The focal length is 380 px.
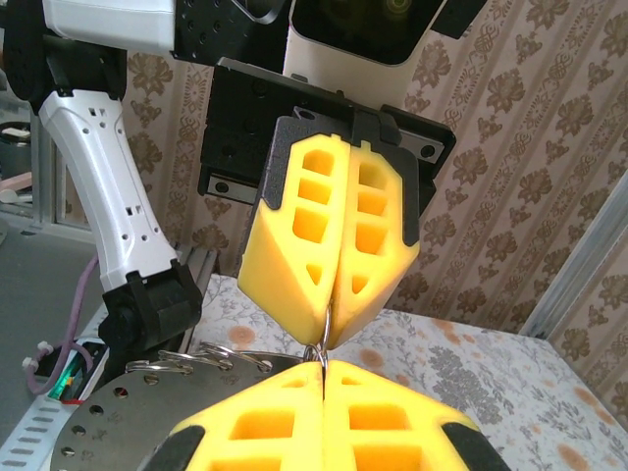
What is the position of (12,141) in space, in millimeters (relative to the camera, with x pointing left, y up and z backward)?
(546, 168, -679)

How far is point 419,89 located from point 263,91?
1.838 feet

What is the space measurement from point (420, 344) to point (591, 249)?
16.78 inches

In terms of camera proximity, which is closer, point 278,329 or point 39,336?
point 39,336

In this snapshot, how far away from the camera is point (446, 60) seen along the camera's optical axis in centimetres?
61.4

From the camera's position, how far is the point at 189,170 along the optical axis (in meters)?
0.662

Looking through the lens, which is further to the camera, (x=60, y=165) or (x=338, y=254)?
(x=60, y=165)

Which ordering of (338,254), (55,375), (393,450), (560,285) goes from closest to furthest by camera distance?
(393,450)
(338,254)
(55,375)
(560,285)

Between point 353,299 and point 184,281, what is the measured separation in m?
0.331

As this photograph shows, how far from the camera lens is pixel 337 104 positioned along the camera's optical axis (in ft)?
0.467

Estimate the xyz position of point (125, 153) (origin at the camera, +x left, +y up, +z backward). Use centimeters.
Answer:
(19.6, 8.4, -38.9)

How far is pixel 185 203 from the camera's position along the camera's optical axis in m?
0.689

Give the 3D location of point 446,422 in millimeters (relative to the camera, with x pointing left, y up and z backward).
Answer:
(-22, -32, -64)

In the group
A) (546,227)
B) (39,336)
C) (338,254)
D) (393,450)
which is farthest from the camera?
(546,227)

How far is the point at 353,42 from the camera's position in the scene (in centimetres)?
13.5

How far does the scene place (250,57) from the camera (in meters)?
0.226

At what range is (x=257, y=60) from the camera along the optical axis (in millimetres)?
229

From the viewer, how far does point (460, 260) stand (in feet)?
2.585

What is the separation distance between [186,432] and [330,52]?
0.426 feet

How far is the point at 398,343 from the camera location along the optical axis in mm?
647

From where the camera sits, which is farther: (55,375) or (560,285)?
(560,285)

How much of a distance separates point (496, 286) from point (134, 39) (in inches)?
31.22

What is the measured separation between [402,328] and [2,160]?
794 millimetres
